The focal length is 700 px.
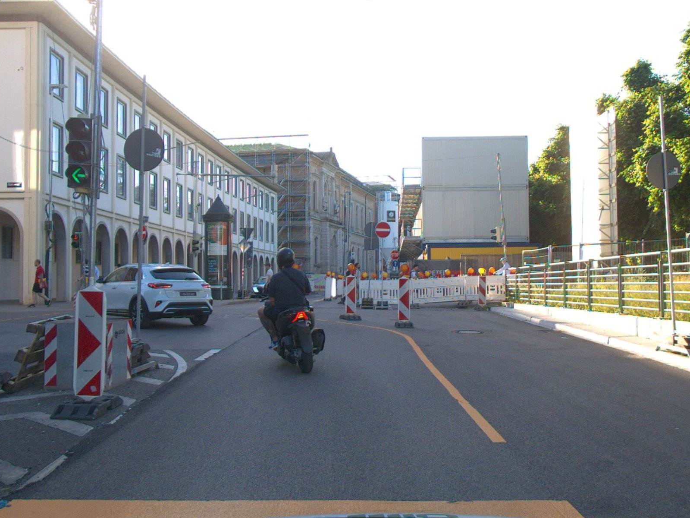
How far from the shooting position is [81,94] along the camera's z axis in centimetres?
3376

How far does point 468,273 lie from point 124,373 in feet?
67.6

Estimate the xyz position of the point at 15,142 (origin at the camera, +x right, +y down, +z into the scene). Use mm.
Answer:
(-13374, -4520, 28713)

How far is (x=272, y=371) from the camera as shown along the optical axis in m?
9.67

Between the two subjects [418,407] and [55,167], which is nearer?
[418,407]

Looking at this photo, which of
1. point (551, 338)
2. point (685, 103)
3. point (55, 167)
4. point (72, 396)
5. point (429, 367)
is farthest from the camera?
point (55, 167)

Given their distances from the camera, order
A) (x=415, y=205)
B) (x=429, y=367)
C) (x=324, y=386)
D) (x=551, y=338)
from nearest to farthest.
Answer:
(x=324, y=386) < (x=429, y=367) < (x=551, y=338) < (x=415, y=205)

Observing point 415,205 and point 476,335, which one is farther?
point 415,205

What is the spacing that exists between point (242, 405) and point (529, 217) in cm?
4067

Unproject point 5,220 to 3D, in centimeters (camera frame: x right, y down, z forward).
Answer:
(-1567, -171, 3263)

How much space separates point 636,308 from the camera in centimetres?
1513

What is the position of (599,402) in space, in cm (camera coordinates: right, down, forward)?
(280, 151, 761)

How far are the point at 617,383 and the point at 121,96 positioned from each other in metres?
34.6

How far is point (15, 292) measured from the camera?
33.5 meters

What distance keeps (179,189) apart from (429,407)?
145 ft

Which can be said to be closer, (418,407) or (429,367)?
(418,407)

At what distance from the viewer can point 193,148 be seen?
51971mm

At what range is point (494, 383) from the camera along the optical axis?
29.3 feet

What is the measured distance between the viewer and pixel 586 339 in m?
14.3

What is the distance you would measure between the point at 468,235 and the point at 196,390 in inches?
1284

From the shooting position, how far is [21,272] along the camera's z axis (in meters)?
34.1

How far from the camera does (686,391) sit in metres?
8.34

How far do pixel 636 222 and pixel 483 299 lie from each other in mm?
10276
